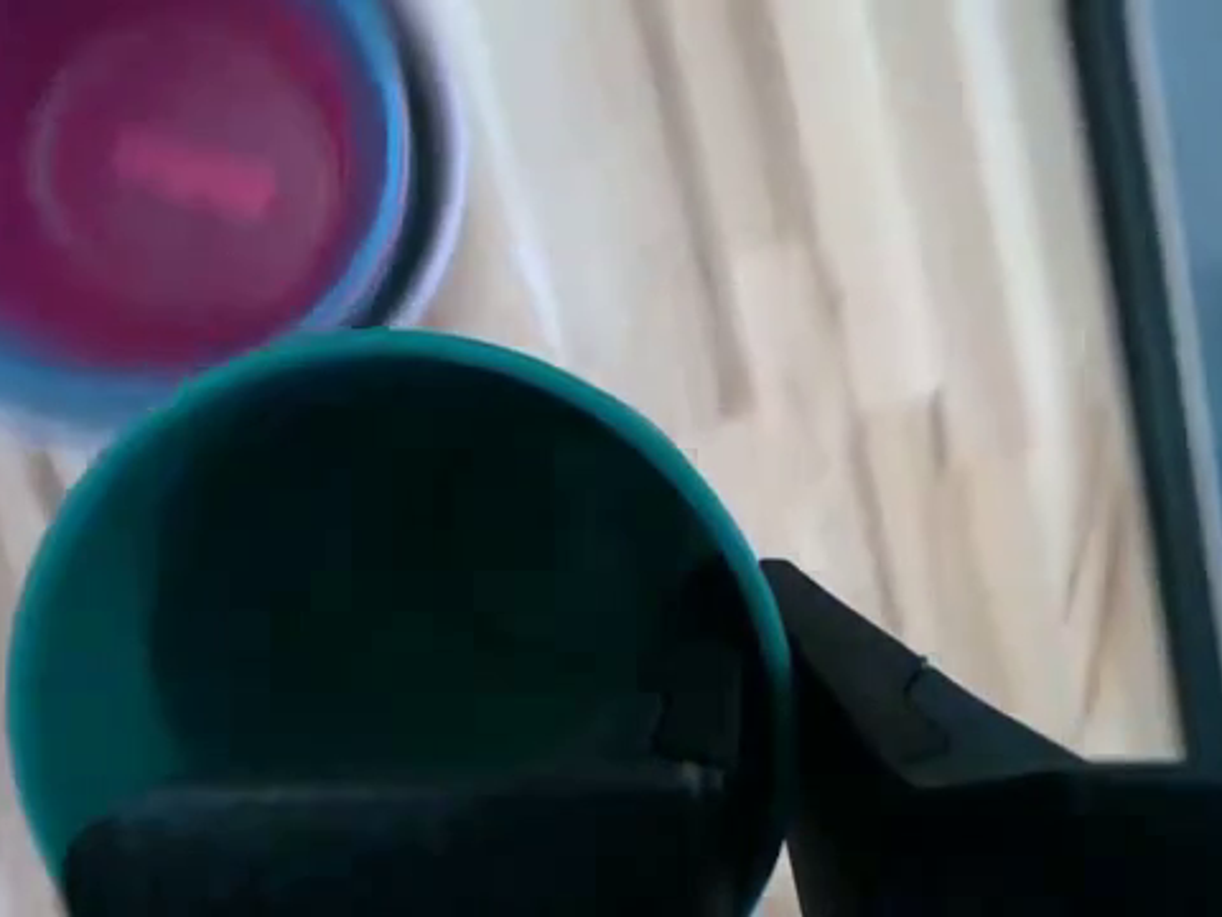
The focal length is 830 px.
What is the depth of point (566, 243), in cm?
34.0
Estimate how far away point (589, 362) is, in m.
0.344
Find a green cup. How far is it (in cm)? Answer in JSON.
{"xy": [375, 551], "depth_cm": 13.5}
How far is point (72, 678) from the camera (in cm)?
9.3
